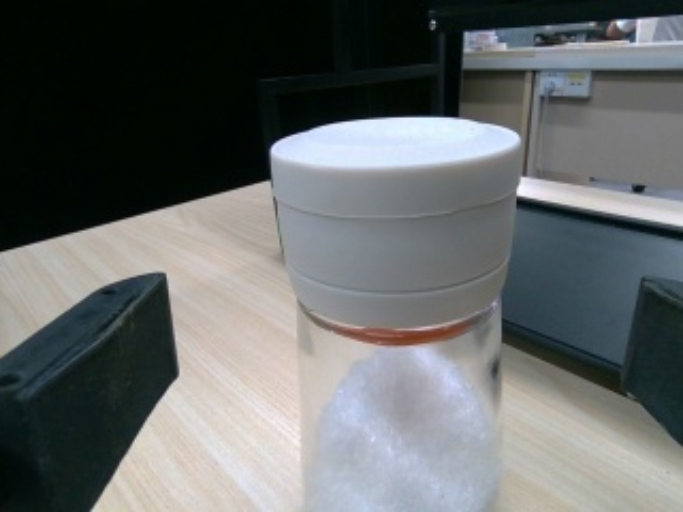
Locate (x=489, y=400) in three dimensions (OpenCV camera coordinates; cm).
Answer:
(4.0, 3.9, 12.3)

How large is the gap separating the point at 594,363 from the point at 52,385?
257 mm

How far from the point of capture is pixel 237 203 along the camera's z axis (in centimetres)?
59.9

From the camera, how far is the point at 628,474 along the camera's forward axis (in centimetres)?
19.4

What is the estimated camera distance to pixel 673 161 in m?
1.415

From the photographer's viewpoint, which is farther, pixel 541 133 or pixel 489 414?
pixel 541 133

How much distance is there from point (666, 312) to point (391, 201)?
0.053 meters

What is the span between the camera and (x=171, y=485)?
20.9 centimetres

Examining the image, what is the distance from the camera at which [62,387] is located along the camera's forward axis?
0.062 metres

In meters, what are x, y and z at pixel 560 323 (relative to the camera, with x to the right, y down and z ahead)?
(0.136, 0.042, 0.285)

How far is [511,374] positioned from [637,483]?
80 millimetres

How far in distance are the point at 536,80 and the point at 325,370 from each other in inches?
69.15

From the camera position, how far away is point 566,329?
27.8 centimetres

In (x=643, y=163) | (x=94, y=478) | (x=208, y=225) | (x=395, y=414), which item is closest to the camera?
(x=94, y=478)

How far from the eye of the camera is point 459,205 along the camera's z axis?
93 millimetres

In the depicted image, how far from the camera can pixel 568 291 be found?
1.047 ft

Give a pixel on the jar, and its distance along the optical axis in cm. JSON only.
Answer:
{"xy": [393, 321], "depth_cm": 10.3}
